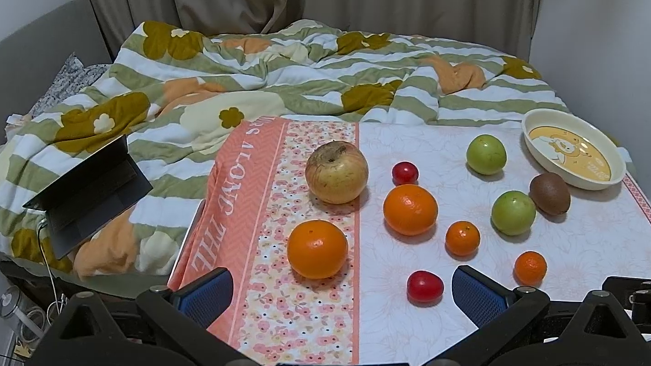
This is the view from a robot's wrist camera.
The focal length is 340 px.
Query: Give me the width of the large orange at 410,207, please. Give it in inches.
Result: about 2.3 in
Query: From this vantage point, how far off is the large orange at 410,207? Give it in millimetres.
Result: about 350 mm
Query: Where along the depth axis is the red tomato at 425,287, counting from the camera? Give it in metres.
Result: about 0.301 m
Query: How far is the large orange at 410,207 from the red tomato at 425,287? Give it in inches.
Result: about 3.5 in
